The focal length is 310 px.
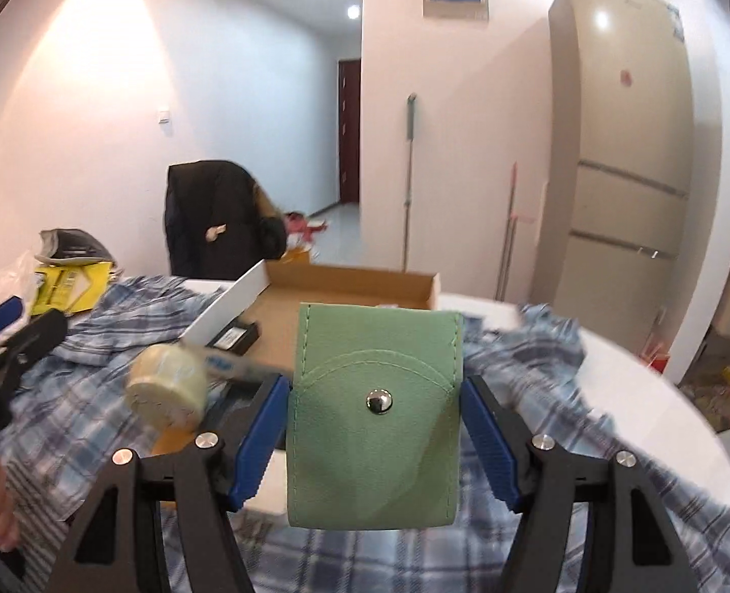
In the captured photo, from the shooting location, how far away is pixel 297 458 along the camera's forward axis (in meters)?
0.107

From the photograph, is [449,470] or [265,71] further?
[265,71]

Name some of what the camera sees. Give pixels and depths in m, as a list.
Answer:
- green snap pouch [375, 415]: 0.112 m

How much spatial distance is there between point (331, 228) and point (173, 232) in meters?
2.184

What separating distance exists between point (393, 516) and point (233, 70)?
285.6cm

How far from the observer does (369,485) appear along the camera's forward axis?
10.3cm

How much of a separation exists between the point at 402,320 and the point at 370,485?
67 mm

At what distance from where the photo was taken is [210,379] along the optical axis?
272mm

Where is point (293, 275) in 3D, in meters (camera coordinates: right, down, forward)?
(-0.097, -0.029, 0.420)

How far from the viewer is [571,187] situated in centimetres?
88.3

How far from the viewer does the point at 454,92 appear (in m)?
1.212

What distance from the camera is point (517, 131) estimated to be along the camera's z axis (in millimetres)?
1193

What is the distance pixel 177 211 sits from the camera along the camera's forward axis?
4.153 feet

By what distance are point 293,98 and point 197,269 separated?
2.437m

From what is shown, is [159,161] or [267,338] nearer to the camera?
[267,338]

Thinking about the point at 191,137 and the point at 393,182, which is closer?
the point at 393,182

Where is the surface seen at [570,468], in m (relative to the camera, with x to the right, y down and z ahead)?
(0.052, 0.043, 0.057)

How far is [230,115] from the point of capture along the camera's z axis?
2.052m
